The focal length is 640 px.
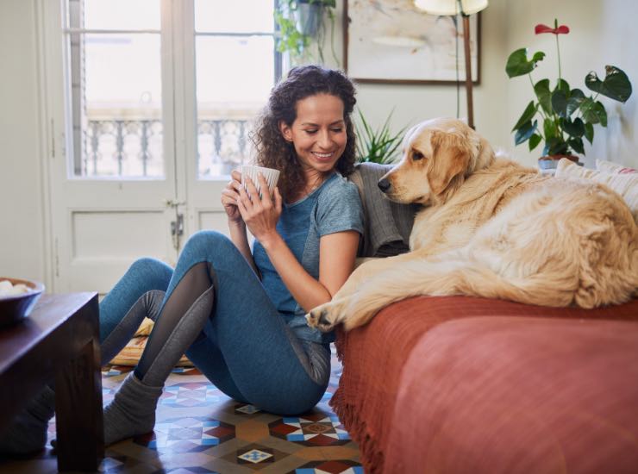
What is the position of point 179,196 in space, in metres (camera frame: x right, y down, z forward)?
(-0.78, -0.23, 3.58)

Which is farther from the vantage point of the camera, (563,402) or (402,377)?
(402,377)

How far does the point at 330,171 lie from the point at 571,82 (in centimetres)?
165

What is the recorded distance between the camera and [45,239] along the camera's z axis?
11.6 ft

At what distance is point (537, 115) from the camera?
317cm

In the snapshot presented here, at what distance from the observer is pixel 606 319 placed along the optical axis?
1.04 metres

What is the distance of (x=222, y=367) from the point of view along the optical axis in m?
1.73

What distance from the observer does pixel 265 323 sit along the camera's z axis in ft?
4.89

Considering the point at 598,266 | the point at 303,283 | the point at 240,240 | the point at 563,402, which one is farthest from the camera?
the point at 240,240

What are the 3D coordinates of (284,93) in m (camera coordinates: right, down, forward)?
(-0.09, -0.38, 1.66)

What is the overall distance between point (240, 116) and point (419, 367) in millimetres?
3040

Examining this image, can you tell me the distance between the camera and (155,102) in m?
3.61

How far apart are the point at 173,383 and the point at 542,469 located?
1743 mm

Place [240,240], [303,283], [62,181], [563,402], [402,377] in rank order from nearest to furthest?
[563,402] → [402,377] → [303,283] → [240,240] → [62,181]

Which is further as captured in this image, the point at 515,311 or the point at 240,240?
the point at 240,240

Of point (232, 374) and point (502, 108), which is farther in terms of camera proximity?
point (502, 108)

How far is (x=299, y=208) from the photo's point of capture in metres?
1.67

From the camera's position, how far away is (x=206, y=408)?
6.04 feet

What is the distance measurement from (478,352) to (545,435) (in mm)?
170

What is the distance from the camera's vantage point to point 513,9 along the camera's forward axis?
3467 millimetres

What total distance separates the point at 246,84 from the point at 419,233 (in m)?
2.36

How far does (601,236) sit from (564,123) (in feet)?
4.83

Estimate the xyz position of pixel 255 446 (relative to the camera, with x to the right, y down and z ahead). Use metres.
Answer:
(-0.15, 0.51, 1.53)
